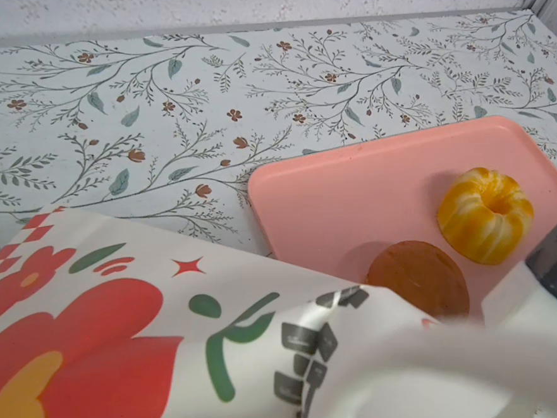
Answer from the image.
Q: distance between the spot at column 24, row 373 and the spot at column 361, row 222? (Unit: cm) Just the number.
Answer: 33.0
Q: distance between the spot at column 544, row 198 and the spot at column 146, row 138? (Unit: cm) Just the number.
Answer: 45.6
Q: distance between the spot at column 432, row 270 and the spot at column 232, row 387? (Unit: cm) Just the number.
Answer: 27.0
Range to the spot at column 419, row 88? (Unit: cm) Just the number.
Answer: 58.0
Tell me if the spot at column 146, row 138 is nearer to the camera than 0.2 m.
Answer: no
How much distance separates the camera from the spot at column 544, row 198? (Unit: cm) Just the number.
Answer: 49.2
